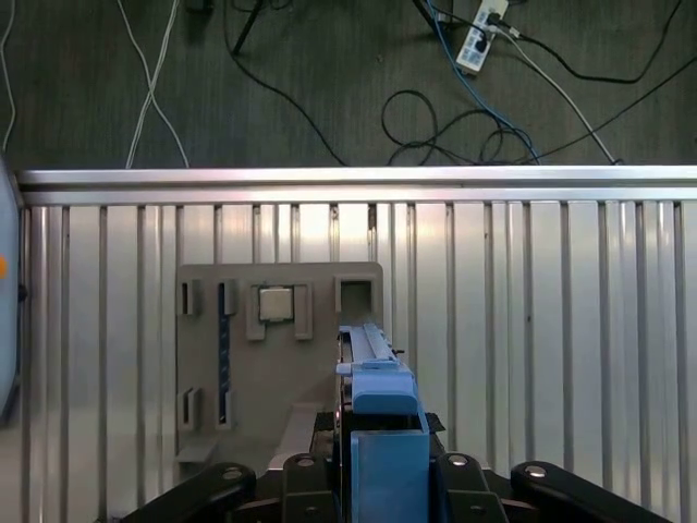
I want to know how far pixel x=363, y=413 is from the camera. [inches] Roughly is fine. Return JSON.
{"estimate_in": 5}
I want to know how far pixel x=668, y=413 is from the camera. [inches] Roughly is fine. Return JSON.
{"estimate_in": 17}
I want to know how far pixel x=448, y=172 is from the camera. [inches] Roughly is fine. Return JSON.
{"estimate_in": 18}
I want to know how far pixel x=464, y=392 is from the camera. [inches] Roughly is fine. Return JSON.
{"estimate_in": 17}
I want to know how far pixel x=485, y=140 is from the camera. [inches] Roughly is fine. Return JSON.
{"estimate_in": 51}
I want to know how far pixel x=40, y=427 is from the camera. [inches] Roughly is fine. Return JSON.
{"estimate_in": 17}
